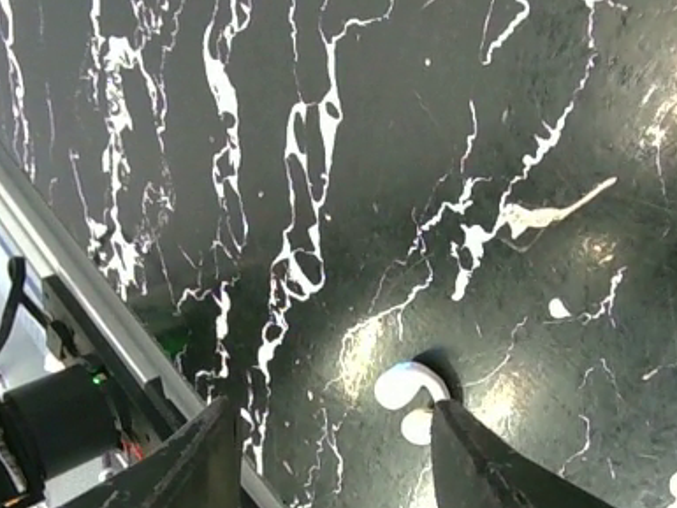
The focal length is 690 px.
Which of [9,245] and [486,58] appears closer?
[486,58]

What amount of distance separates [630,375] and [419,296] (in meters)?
0.072

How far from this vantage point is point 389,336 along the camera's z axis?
23.9cm

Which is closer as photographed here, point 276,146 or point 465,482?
point 465,482

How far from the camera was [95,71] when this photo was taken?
35.1 centimetres

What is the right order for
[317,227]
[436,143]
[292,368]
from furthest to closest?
[292,368]
[317,227]
[436,143]

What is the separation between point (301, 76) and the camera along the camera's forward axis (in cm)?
23.6

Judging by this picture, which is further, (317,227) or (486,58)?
(317,227)

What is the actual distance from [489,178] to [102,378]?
333 mm

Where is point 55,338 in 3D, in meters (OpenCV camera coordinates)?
(-0.199, 0.059, 0.478)

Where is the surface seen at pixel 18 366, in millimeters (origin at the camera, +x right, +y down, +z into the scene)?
(-316, 111, 669)

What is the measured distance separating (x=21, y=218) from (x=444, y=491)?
0.472 m

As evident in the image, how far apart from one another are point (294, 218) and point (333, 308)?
3.7 centimetres

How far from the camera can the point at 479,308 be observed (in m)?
0.205

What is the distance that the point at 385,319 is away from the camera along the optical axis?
238 millimetres

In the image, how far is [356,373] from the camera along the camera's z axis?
10.20 inches

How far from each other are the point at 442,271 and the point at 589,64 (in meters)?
0.076

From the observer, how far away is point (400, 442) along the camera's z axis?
25.1cm

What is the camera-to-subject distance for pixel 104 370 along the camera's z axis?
0.444 meters

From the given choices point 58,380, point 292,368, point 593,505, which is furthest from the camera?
point 58,380

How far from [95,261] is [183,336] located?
0.100m

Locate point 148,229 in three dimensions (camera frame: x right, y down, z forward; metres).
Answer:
(-0.098, -0.012, 0.358)

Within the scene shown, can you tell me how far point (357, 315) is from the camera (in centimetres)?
24.9
